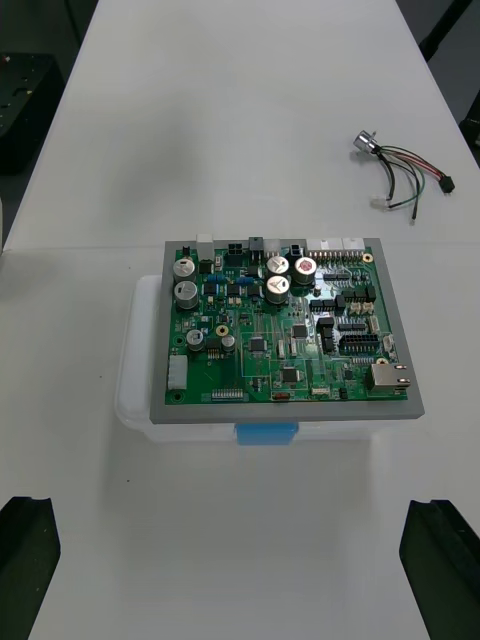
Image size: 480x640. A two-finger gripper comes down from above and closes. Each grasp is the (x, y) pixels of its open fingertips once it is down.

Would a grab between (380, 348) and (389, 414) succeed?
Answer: Yes

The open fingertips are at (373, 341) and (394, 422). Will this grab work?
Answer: Yes

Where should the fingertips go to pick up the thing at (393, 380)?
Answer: [[380, 354], [391, 407]]

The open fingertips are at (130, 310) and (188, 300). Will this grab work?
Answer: No

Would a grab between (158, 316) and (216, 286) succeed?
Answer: Yes

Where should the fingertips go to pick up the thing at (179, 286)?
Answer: [[162, 304], [212, 294]]

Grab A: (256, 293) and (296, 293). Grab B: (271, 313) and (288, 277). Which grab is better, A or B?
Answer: A

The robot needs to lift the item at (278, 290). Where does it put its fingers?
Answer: [[239, 289], [314, 297]]

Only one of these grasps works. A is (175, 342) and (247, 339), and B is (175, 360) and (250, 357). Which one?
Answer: A

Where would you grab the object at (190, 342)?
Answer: [[178, 347], [244, 340]]

